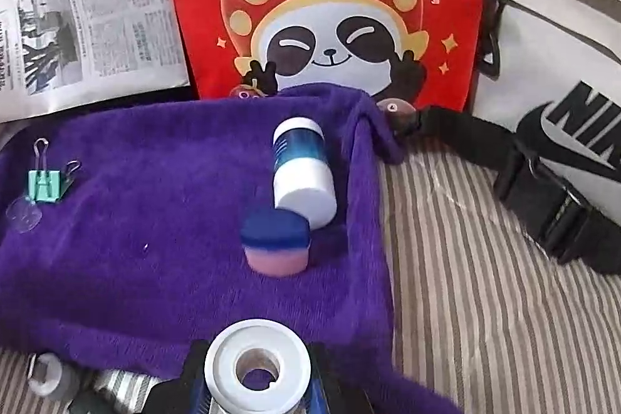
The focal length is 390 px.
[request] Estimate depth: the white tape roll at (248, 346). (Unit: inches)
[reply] 4.3 inches
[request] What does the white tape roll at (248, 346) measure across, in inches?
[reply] 1.2 inches
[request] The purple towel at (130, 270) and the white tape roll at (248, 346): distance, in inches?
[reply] 5.7 inches
